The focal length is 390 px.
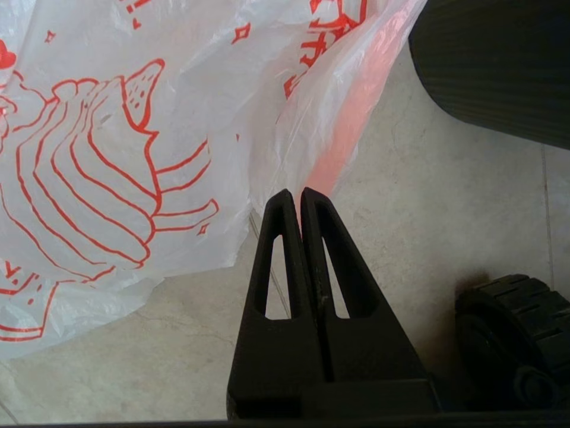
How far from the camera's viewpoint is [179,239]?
217mm

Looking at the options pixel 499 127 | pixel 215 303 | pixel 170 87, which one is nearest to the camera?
pixel 170 87

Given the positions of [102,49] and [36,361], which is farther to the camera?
[36,361]

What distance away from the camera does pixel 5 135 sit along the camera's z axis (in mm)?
232

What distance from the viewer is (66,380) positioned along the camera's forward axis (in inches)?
15.21

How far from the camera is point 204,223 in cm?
22.0

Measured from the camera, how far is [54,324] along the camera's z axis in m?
0.287

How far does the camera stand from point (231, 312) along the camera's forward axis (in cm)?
39.6

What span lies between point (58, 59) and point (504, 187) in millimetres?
413

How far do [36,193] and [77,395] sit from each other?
288 millimetres

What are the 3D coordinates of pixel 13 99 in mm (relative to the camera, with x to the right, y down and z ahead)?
(-172, -73, 236)

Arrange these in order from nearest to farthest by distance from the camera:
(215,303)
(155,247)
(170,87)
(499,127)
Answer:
(170,87)
(155,247)
(499,127)
(215,303)

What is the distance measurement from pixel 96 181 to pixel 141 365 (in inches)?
11.10

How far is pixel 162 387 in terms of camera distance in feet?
1.337

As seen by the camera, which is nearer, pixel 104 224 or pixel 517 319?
pixel 104 224

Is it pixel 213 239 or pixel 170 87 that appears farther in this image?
pixel 213 239

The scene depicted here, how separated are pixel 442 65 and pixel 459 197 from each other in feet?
0.487

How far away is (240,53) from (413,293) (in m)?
0.337

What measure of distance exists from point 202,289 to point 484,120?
287 millimetres

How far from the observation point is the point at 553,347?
319 millimetres

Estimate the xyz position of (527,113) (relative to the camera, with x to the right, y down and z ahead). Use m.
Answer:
(0.147, -0.061, 0.243)

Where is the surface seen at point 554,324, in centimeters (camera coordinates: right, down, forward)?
(22.4, 9.2, 33.1)

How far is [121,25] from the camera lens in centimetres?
21.4
